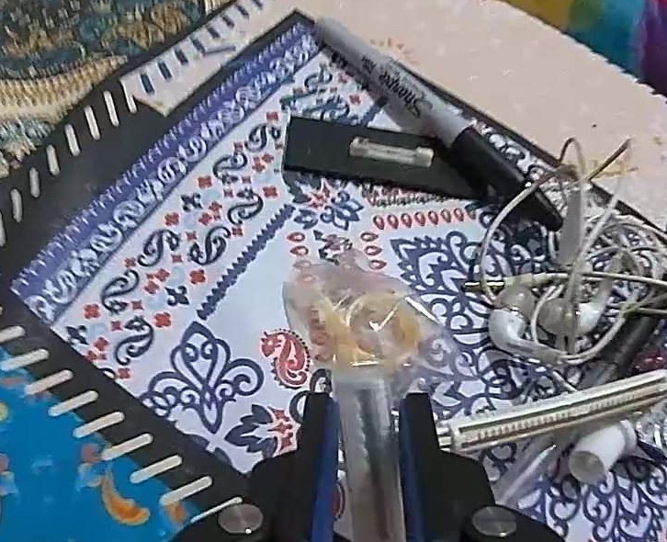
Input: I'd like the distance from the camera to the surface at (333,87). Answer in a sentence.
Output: From the lens, the surface at (333,87) is about 22.0 cm away.
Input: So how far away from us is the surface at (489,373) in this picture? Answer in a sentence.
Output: Relative to the camera, the surface at (489,373) sits at a depth of 17.2 cm.
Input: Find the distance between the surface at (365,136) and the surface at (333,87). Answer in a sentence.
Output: The distance of the surface at (365,136) from the surface at (333,87) is about 3.0 cm.
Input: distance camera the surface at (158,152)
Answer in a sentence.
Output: The z-distance from the camera to the surface at (158,152) is 19.0 cm.
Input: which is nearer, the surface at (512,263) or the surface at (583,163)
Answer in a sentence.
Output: Measured from the camera, the closer of the surface at (512,263) and the surface at (583,163) is the surface at (512,263).
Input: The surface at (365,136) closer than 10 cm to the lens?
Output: No.
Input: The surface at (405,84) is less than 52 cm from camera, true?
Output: Yes.
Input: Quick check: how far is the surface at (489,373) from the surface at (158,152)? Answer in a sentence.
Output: In the real scene, the surface at (489,373) and the surface at (158,152) are separated by 13.5 cm, point to point.
